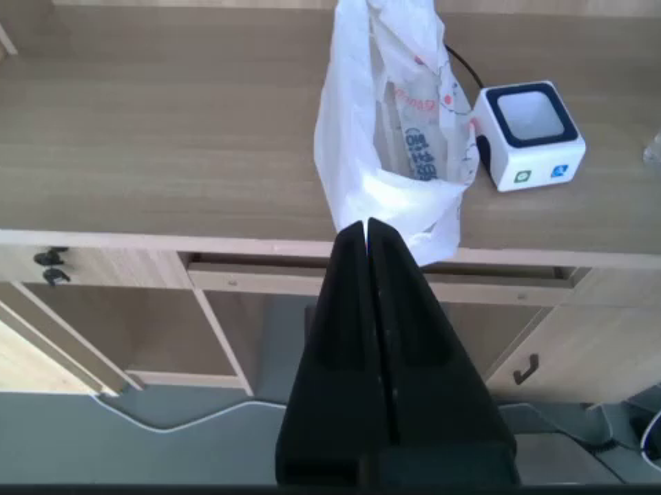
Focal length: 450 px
farther from viewpoint the bag at pixel (397, 131) vs the point at (584, 413)	The point at (584, 413)
viewer distance to the point at (134, 370)	1007 mm
greater camera distance (the point at (324, 57), the point at (572, 388))	The point at (572, 388)
the point at (295, 153) range from camera	567 mm
measured depth of the point at (284, 343)	1183 mm
range to the point at (457, 318)	1075 mm
line length the bag at pixel (397, 131) to the point at (584, 413)	883 mm
